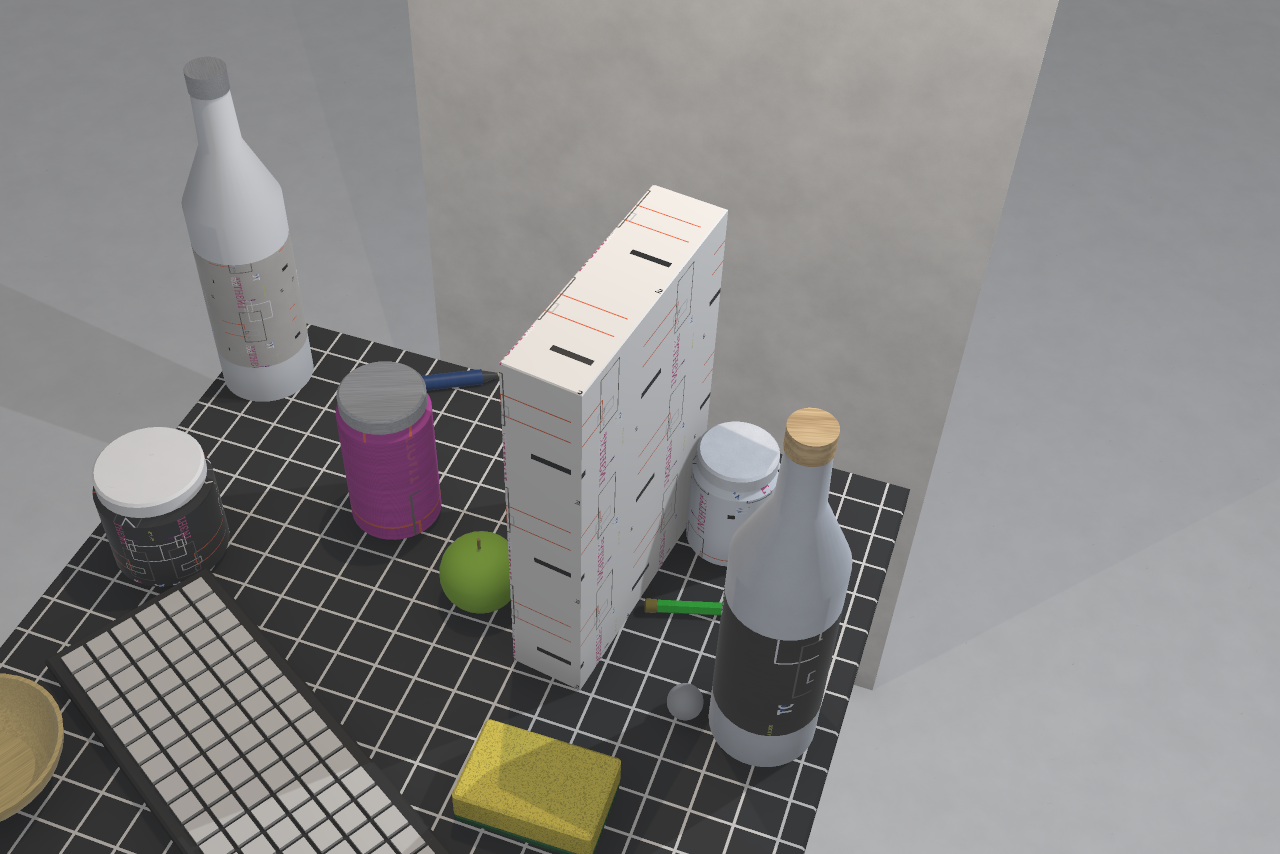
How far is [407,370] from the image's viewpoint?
41.78 inches

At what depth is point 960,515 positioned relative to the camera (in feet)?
7.13

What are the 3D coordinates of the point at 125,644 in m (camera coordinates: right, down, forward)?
(-0.368, 0.156, 1.030)

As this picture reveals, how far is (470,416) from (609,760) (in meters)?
0.37

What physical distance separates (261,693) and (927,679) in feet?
3.86

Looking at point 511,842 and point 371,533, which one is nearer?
point 511,842

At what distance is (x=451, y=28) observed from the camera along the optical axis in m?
1.43

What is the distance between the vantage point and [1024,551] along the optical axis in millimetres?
2129

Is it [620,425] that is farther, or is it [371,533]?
[371,533]

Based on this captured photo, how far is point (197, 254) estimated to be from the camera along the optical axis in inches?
44.11

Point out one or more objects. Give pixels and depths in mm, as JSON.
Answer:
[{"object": "jar", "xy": [159, 506], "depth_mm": 1020}, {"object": "pencil", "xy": [682, 607], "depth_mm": 1076}]

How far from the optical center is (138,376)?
2318 millimetres

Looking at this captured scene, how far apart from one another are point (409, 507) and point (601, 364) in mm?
316

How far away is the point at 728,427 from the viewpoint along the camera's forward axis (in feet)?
3.53

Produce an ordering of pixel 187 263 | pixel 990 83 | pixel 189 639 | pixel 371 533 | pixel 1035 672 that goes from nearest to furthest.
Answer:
pixel 189 639, pixel 371 533, pixel 990 83, pixel 1035 672, pixel 187 263

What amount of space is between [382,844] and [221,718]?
0.15 metres

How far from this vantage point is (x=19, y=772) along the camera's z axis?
0.97m

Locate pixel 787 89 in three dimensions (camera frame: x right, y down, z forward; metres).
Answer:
(0.138, -0.317, 1.351)
